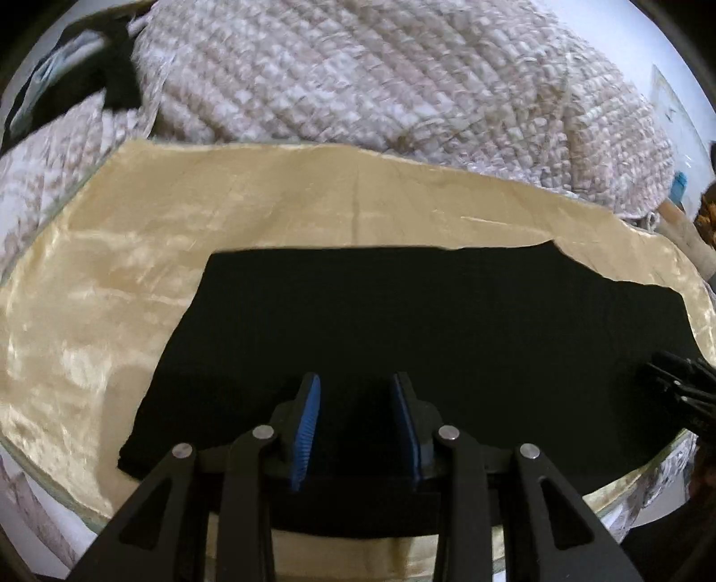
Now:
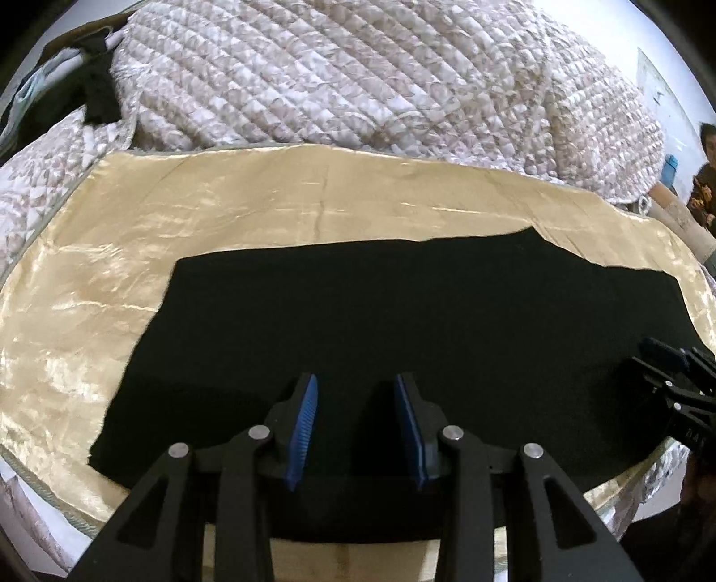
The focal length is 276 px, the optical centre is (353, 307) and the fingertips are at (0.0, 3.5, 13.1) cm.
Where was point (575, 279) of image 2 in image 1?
[588, 292]
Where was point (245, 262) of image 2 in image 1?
[283, 259]
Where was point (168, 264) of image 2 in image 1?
[200, 257]
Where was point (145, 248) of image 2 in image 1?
[172, 239]
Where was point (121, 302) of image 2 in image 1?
[148, 293]
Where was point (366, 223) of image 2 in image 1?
[400, 228]
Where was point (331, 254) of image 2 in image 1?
[366, 257]
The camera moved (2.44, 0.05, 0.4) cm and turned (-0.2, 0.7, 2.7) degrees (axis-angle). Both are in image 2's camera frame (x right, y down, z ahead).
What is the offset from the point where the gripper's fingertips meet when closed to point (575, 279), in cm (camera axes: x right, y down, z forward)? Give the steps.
Same point in image 1: (588, 292)
Lens distortion: too large to triangulate
Depth by eye ~ 19.0 cm
Right of the camera ~ 20.2 cm
Down from the camera ~ -2.5 cm
From the fingertips = (right, down, depth) - fingertips = (20.2, -2.5, 19.0) - (0.0, 3.5, 13.1) = (20.2, -6.0, 5.9) cm
Between the fingers? no
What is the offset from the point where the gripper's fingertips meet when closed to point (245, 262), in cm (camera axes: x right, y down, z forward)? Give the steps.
Same point in image 1: (283, 259)
Lens distortion: too large to triangulate
Depth by eye ~ 18.3 cm
Right of the camera ~ -7.7 cm
Down from the camera ~ -3.2 cm
From the fingertips = (right, down, depth) - fingertips = (-7.7, -3.2, 18.3) - (0.0, 3.5, 13.1) = (-7.7, -6.7, 5.2) cm
Between the fingers? no
